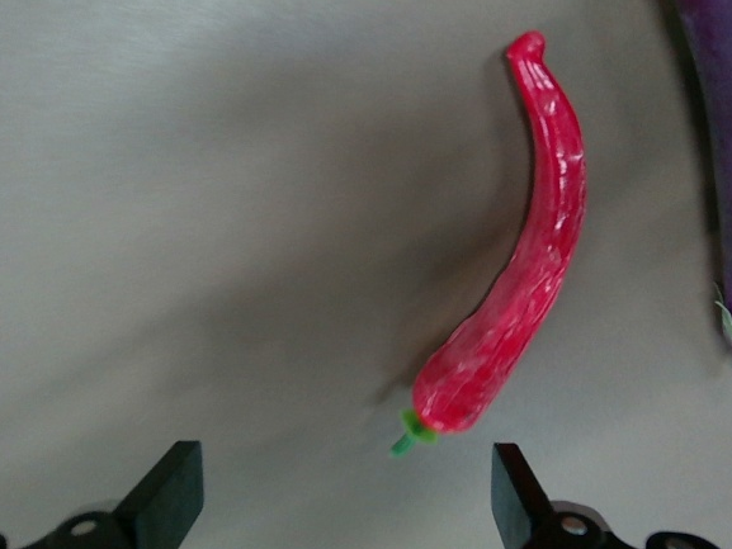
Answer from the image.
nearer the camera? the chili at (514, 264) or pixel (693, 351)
the chili at (514, 264)
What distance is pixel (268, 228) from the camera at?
18.5 cm
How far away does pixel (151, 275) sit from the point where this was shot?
18.7 cm
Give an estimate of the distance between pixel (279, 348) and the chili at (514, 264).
10.3 cm
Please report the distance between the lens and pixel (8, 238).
17.4 cm
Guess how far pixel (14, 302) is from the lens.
18.4 cm
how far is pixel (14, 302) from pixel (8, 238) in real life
2.5 cm
